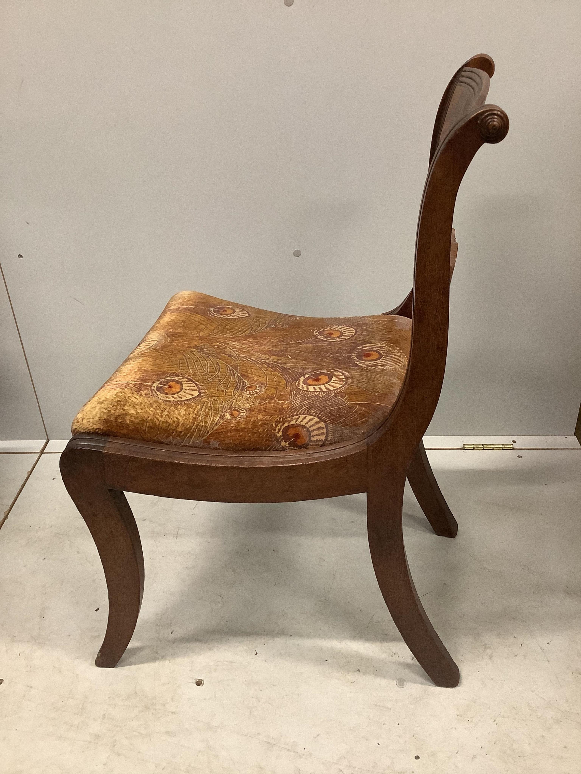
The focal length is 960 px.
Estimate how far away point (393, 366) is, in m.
1.356
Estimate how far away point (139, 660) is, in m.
1.470
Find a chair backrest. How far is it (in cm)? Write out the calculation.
Location: (438, 234)
Opposite edges: (413, 447), (478, 54)
Apparent size = sqrt((478 - 413)^2 + (447 - 54)^2) = 398 px
True size ≈ 46.6 cm
Distance from the camera = focal length * true size / apparent size = 960 * 46.6 / 398 = 112.4 cm
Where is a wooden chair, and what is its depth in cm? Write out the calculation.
Location: (288, 402)
Opposite edges: (98, 658), (506, 128)
Apparent size = sqrt((506 - 98)^2 + (658 - 128)^2) = 669 px
True size ≈ 88.1 cm
Distance from the camera = focal length * true size / apparent size = 960 * 88.1 / 669 = 126.4 cm
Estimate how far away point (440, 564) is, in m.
1.643
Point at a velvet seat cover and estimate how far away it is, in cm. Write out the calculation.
Location: (251, 379)
Opposite edges: (79, 412), (407, 365)
Apparent size = sqrt((407 - 79)^2 + (412 - 365)^2) = 331 px
True size ≈ 45.3 cm
Distance from the camera = focal length * true size / apparent size = 960 * 45.3 / 331 = 131.4 cm
